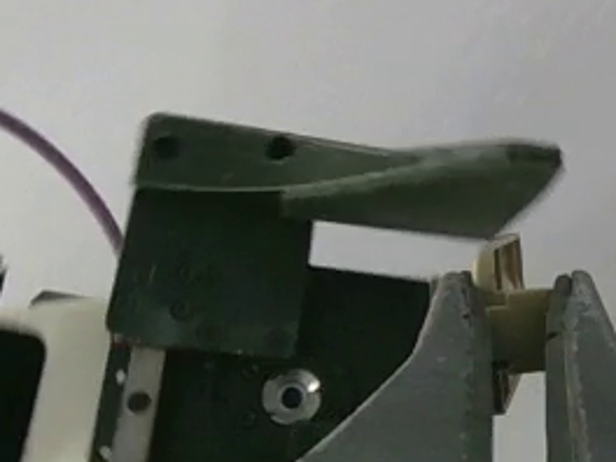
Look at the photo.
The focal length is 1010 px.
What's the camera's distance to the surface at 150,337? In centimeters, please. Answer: I'd say 28.3 centimeters.
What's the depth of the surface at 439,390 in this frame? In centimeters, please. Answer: Estimated at 9.8 centimeters.
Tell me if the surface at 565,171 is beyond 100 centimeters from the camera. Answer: No.
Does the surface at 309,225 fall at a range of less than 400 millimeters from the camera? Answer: Yes.
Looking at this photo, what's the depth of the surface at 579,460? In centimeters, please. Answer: Looks like 7.9 centimeters.
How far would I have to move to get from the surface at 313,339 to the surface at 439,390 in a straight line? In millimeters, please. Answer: ~192 millimeters
